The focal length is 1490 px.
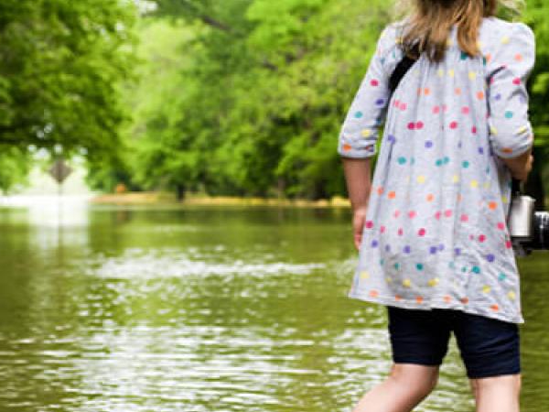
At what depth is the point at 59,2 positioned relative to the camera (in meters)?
42.1

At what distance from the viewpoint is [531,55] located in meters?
4.08

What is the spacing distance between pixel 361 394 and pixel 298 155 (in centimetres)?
6214

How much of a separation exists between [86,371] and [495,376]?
15.7 ft

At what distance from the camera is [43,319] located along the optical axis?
11.7 m

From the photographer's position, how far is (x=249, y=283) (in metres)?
15.8

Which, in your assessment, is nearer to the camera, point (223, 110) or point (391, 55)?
point (391, 55)

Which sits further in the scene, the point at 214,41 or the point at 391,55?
the point at 214,41

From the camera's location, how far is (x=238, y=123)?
71.5 m

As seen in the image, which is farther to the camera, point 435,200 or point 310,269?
point 310,269

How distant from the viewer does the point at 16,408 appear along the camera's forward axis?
281 inches

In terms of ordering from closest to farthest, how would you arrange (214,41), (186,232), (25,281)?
(25,281)
(186,232)
(214,41)

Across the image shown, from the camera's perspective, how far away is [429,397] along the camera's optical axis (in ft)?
24.3

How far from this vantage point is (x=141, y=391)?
25.3 ft

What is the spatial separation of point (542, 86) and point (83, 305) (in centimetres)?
1726

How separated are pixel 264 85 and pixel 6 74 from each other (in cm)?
2658

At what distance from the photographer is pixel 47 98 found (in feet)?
141

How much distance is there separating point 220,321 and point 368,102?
7.28 m

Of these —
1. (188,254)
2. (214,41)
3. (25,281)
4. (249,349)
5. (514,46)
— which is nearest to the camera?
(514,46)

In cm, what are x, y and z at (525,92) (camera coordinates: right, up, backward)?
(69, 31, -407)

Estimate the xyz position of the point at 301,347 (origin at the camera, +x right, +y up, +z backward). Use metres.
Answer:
(0.17, -0.91, -9.62)

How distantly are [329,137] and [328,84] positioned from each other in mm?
4406

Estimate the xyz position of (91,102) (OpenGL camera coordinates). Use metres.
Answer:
(-6.04, 3.44, -49.39)
